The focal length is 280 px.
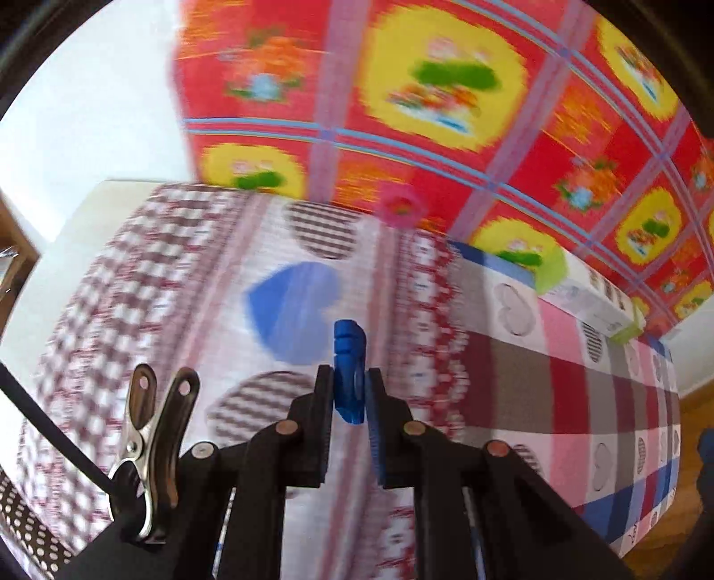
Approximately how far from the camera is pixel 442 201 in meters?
0.231

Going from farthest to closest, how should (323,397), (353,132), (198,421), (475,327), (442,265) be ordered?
(442,265) → (475,327) → (353,132) → (198,421) → (323,397)

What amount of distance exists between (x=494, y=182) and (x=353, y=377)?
20.6 cm

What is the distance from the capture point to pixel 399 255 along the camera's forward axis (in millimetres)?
241

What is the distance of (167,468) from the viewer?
51 mm

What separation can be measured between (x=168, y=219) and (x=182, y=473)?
0.251 m

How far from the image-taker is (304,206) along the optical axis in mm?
246

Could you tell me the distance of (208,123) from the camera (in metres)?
0.186

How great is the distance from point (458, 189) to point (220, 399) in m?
0.254

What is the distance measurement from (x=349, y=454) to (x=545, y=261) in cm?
28.3

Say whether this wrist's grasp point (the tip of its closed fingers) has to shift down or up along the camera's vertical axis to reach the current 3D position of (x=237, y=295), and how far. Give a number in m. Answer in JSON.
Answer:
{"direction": "up", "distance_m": 0.042}

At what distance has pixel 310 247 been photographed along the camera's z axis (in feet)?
0.751

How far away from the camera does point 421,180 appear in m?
0.217

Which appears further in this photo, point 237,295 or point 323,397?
point 237,295

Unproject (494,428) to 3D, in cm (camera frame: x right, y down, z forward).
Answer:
(11.6, 9.6, 17.4)

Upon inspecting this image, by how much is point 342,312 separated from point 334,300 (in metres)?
0.012

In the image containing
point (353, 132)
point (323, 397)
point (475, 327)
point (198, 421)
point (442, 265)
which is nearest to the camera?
point (323, 397)

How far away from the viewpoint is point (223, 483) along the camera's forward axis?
60mm

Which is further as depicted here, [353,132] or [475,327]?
[475,327]

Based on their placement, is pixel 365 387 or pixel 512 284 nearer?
pixel 365 387

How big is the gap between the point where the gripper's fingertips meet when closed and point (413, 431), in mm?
59

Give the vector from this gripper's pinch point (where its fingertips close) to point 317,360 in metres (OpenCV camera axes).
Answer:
(-0.019, 0.002, 0.053)

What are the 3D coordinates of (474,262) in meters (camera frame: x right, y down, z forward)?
(0.131, -0.044, 0.253)

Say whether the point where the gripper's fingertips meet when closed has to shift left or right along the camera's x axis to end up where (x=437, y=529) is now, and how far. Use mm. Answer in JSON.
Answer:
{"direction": "right", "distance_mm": 20}

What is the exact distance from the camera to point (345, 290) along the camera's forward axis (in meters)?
0.214

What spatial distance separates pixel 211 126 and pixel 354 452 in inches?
11.41

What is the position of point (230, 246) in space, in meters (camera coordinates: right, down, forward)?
(-0.099, -0.051, 0.216)
